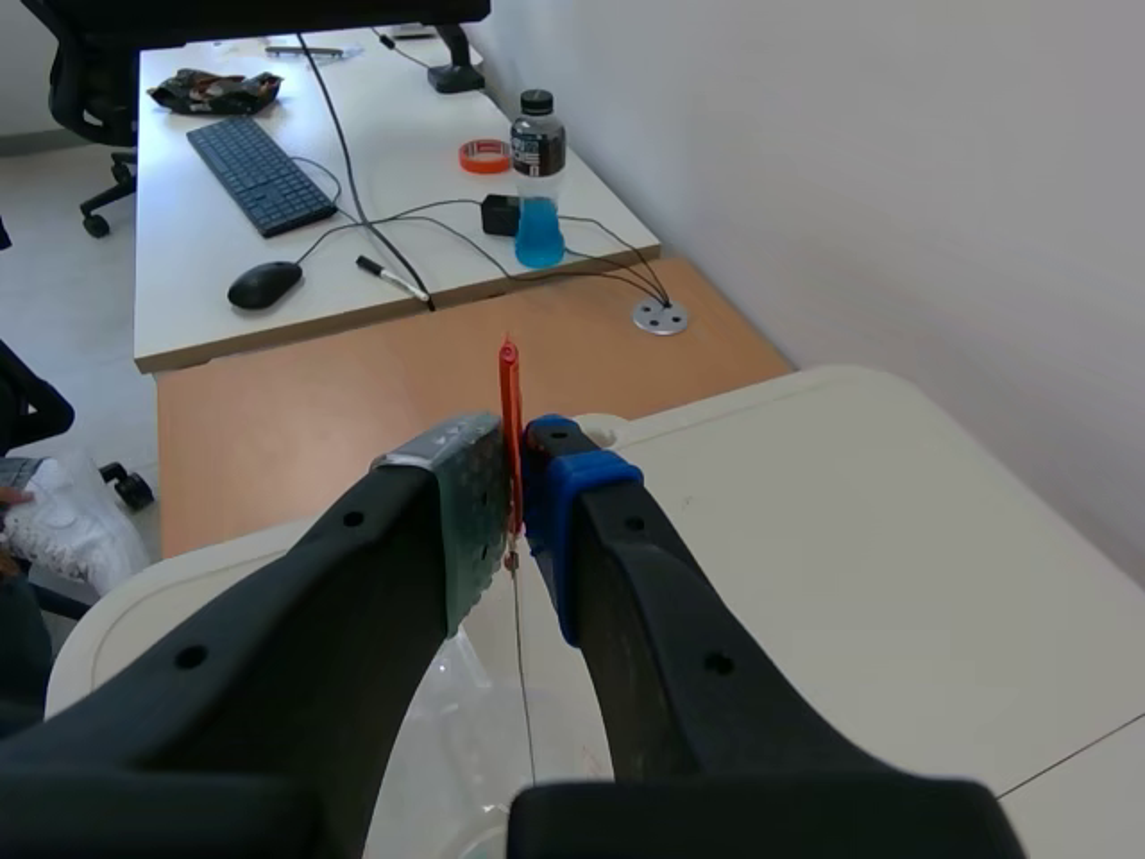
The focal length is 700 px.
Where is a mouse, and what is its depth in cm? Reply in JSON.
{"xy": [269, 281], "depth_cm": 88.9}
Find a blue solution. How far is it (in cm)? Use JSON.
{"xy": [539, 233], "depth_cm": 95.7}
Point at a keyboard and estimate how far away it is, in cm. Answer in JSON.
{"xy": [276, 195], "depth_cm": 105.8}
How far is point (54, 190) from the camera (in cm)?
246.3
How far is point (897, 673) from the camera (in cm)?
35.5
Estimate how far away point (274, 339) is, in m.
0.860
